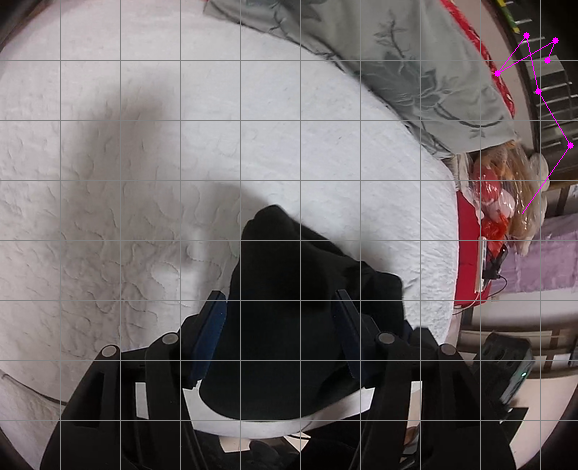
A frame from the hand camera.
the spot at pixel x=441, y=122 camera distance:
0.319 m
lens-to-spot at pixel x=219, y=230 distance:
0.170 m
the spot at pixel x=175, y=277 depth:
0.149 m
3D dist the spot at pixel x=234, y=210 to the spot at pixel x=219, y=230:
0.021 m
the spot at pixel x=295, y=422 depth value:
0.198 m
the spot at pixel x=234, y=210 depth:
0.178 m
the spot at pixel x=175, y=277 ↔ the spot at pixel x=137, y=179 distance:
0.081 m
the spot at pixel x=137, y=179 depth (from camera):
0.141 m
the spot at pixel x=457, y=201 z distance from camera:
0.570 m
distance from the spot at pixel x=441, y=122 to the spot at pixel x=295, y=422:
0.565 m
